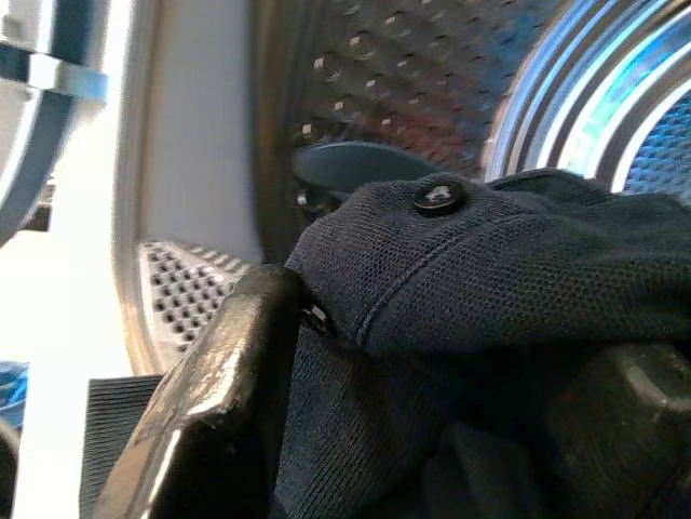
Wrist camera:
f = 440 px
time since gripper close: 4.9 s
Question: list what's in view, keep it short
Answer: dark fabric with a button, gripper fingers, metal drum, part of the round door

Question: So how far away from us is the cloth at pixel (486, 282) in this picture? In cm, please.
Answer: That's 6.7 centimeters.

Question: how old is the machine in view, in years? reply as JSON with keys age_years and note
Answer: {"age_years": null, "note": "can't tell the machine's age from a photo"}

Question: Which one is closer up, the spot at pixel (110, 175) or the spot at pixel (491, 201)?
Answer: I'd say the spot at pixel (491, 201).

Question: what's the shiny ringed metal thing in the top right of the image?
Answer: back of a machine drum

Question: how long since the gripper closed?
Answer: It's been 4.9 s since the gripper closed.

